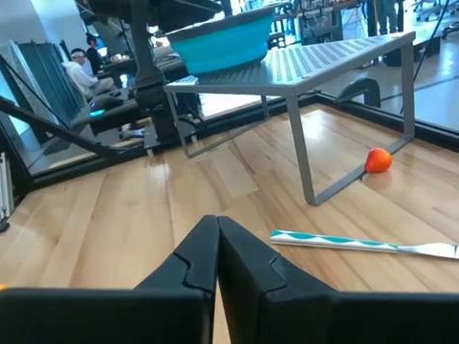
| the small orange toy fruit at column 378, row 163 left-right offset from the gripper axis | 23 centimeters to the right |
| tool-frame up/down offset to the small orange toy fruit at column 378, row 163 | 7 centimeters down |
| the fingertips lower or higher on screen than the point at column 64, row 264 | higher |
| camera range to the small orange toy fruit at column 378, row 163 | 40 centimeters |
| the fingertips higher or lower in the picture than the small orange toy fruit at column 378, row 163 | lower |
